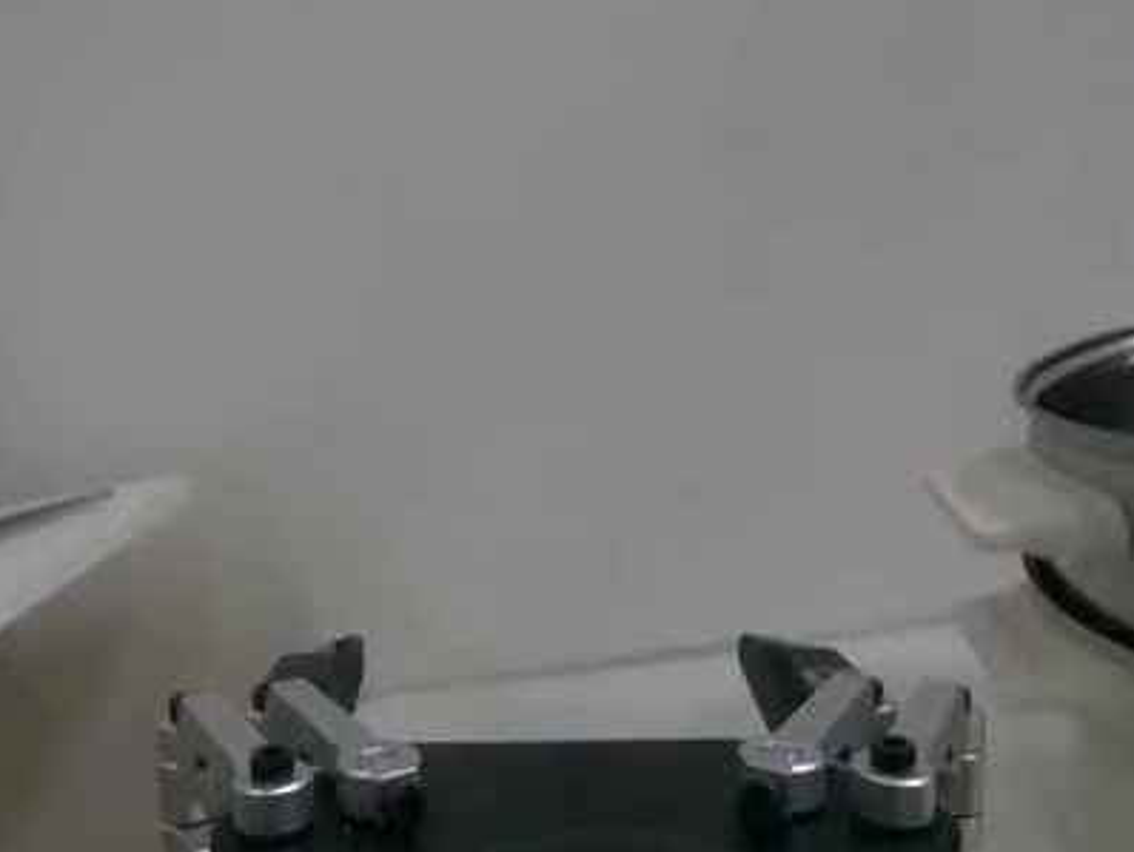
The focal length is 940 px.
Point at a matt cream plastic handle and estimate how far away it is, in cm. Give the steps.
Pixel: (1018, 505)
Opposite edges: (941, 502), (1115, 502)
Apparent size = 1115 - 941 = 174 px
True size ≈ 5.7 cm
Distance from the camera = focal length × true size / apparent size = 940 × 5.7 / 174 = 30.8 cm
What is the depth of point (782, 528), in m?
0.681
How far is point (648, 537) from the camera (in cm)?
69.8
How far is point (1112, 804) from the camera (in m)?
0.336
